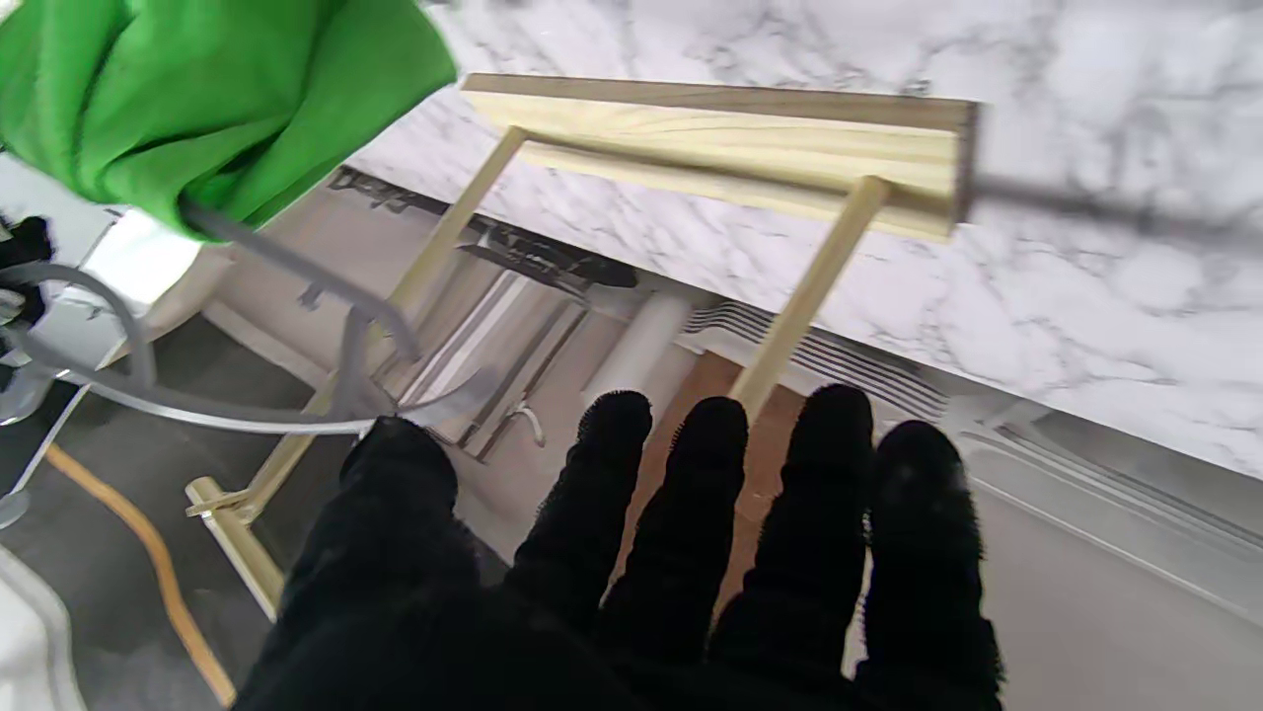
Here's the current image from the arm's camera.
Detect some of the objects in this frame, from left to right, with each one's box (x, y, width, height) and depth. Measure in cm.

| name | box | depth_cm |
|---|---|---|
| green cloth | [0, 0, 456, 233] | 25.3 |
| orange cable | [44, 443, 192, 265] | 63.3 |
| white cylinder | [583, 291, 110, 116] | 59.5 |

